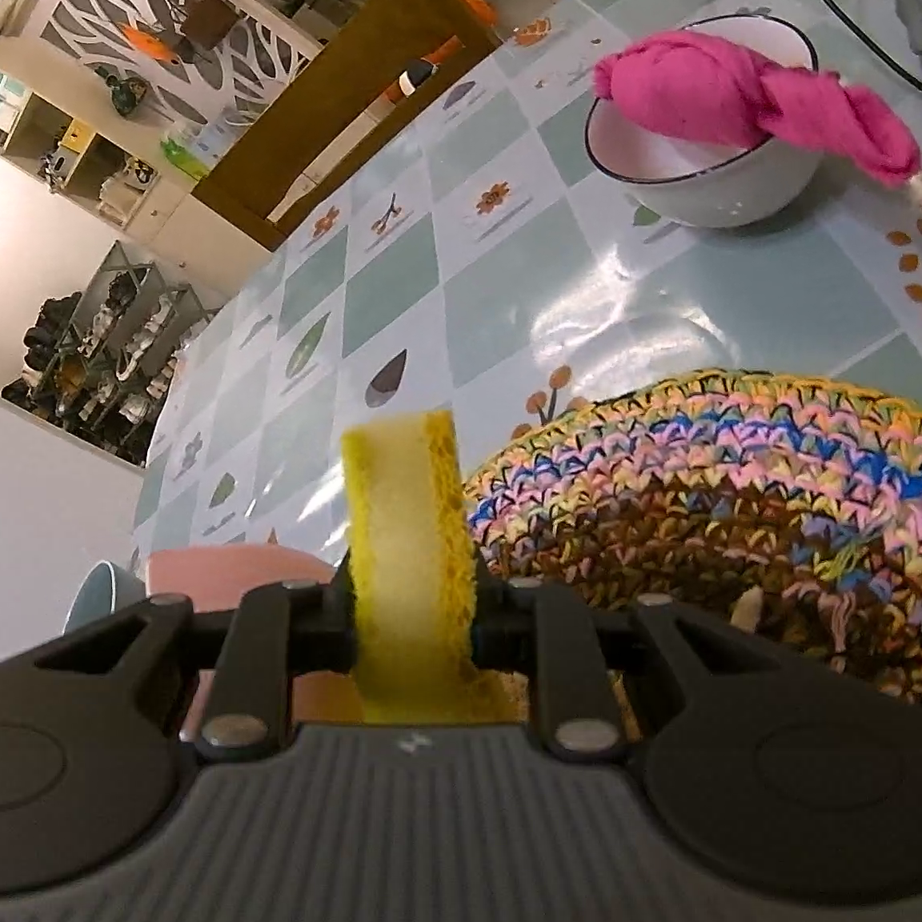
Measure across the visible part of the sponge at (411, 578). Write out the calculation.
Physical size ≈ 2.3 cm
Endpoints: (353, 591), (475, 564)
Size in pixels = √((475 - 353)² + (591 - 564)²) = 125 px
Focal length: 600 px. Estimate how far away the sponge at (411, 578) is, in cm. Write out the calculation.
Distance = focal length · physical size / size in pixels = 600 · 2.3 / 125 = 11.0 cm
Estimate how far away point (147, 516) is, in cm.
62.5
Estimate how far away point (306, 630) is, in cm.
9.3
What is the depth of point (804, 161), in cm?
17.3
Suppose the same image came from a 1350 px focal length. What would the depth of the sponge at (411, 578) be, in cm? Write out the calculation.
Distance = focal length · physical size / size in pixels = 1350 · 2.3 / 125 = 24.8 cm
